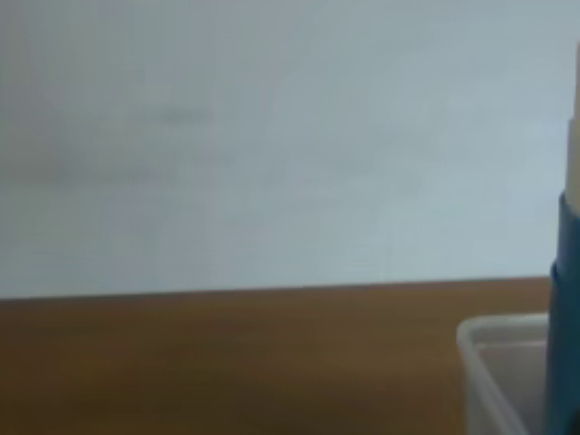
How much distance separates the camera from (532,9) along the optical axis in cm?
59.5

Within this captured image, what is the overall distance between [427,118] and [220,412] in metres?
0.314

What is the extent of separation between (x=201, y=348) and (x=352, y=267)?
18.2 centimetres

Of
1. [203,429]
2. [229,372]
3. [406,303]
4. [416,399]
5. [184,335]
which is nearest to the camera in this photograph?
[203,429]

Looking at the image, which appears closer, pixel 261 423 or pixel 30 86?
pixel 261 423

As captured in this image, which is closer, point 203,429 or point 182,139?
point 203,429

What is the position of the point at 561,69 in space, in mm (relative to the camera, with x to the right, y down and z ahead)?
(234, -129, 615)

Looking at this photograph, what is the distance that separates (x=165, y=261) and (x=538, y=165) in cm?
35.3

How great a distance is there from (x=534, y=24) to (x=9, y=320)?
0.520 meters

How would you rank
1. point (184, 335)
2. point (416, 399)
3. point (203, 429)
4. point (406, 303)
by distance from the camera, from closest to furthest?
point (203, 429)
point (416, 399)
point (184, 335)
point (406, 303)

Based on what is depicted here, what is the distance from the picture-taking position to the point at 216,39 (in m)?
0.579

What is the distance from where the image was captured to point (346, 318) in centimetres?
59.3

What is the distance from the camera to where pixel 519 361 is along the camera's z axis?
0.401 metres

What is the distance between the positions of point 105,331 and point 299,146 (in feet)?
0.762

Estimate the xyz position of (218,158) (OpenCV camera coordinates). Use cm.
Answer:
(-6.5, -5.2, 61.6)

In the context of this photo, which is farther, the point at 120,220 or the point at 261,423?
the point at 120,220

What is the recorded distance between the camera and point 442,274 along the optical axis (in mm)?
675

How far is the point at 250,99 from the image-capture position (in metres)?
0.599

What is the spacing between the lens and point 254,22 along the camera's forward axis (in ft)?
1.891

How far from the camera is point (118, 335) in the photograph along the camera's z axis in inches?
22.54

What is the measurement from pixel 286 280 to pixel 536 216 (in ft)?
0.786

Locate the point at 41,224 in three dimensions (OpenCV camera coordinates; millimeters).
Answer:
(-230, 7, 623)

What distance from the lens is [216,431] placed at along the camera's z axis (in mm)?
455
